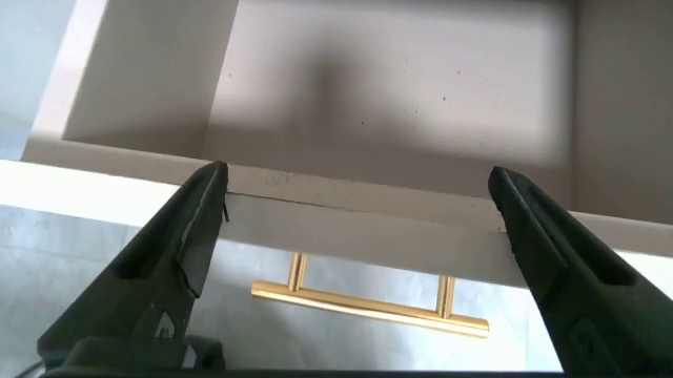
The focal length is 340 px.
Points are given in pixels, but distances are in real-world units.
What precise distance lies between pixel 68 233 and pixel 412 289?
712mm

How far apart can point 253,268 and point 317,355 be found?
0.199 meters

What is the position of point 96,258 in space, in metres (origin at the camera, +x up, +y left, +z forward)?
(-0.145, 0.487, 0.695)

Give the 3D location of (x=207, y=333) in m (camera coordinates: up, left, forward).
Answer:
(-0.273, 0.238, 0.640)

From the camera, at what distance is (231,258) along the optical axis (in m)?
0.668

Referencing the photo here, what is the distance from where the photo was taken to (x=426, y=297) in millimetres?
638

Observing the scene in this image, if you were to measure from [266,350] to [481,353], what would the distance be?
14.86 inches

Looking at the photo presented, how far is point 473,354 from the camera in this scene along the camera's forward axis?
585 millimetres

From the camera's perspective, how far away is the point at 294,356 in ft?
2.023

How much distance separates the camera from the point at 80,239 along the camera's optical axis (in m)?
0.708

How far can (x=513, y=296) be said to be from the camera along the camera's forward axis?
23.50 inches

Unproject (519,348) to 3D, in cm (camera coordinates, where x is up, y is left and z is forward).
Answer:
(-27.3, -31.5, 57.9)

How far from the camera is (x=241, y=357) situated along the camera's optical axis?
24.66 inches

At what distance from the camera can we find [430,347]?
594mm

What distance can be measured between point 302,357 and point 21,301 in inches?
23.14

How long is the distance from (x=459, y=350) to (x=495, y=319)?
0.273ft

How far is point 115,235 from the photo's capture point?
697mm
